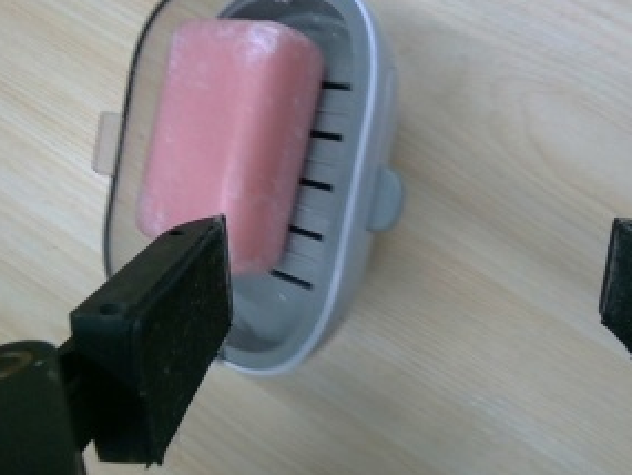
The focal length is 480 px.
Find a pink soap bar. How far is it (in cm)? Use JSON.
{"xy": [227, 154], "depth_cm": 15.0}
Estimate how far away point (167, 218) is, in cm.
15.8
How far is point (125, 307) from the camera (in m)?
0.065
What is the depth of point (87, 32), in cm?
21.7
